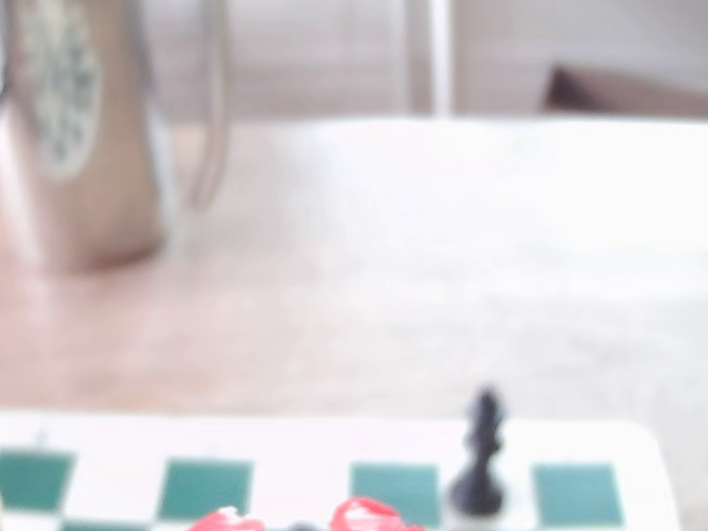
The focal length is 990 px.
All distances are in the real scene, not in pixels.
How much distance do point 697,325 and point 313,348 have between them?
7.09 inches

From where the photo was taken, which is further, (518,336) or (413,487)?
(518,336)

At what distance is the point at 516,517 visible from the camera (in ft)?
1.126

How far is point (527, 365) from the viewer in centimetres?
40.7

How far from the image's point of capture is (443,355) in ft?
1.350

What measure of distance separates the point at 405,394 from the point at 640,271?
14.5 cm

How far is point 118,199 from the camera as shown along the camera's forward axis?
0.441 m

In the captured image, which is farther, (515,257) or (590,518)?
(515,257)

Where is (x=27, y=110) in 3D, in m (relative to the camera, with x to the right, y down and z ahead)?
(-0.139, -0.069, 0.400)

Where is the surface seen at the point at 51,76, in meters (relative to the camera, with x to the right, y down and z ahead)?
(-0.126, -0.082, 0.392)

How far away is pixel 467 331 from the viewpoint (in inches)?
16.60

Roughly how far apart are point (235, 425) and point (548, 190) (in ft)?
0.730

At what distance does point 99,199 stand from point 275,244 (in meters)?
0.086

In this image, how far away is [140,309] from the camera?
430mm

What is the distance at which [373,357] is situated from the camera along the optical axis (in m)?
0.409

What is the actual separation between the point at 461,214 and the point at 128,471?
8.53 inches

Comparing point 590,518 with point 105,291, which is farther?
point 105,291

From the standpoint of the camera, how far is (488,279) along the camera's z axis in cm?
44.9

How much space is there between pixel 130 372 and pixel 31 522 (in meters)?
0.083

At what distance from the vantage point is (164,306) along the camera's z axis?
1.412ft

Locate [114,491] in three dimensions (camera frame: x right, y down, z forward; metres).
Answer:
(-0.088, 0.084, 0.349)
